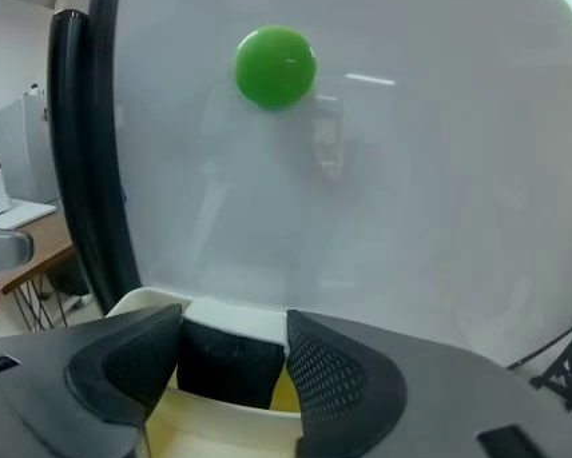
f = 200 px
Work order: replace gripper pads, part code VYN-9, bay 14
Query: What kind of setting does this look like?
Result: An indoor room, like an office or lab
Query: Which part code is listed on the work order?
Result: VYN-9
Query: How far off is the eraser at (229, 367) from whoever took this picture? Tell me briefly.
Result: Looking through the camera, the eraser at (229, 367) is about 3.5 inches away.
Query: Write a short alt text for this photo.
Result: A robot gripper holds a white and black block over a cream container, in front of a whiteboard with a green round magnet on it.
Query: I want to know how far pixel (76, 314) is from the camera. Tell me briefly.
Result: Along the camera's viewing axis, pixel (76, 314) is 38.8 inches out.
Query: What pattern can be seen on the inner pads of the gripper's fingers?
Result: The dark pads have a grid of small dimples or holes.
